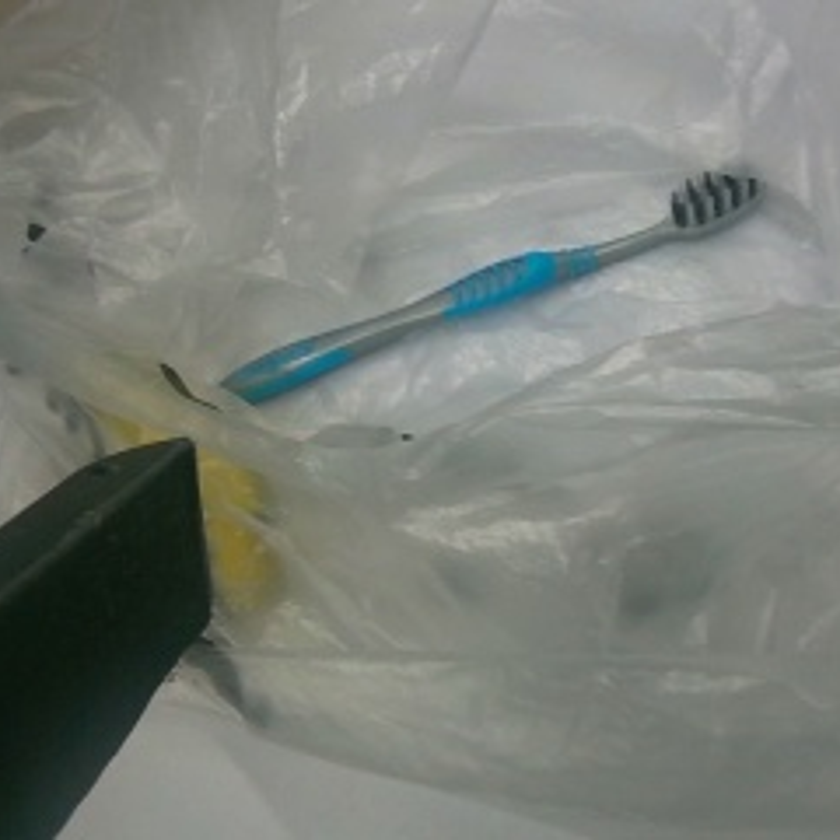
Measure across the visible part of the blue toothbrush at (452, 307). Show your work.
True size ~ 17.6 cm
Edges: (241, 395), (758, 182)
Apparent size = sqrt((758 - 241)**2 + (395 - 182)**2) = 559 px
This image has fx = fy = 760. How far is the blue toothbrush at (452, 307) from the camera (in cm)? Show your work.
Distance = focal length * true size / apparent size = 760 * 17.6 / 559 = 23.9 cm
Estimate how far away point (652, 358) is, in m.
0.219
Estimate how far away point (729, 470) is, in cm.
20.1
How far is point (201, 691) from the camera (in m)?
0.211
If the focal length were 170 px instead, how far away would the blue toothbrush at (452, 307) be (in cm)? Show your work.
Distance = focal length * true size / apparent size = 170 * 17.6 / 559 = 5.4 cm
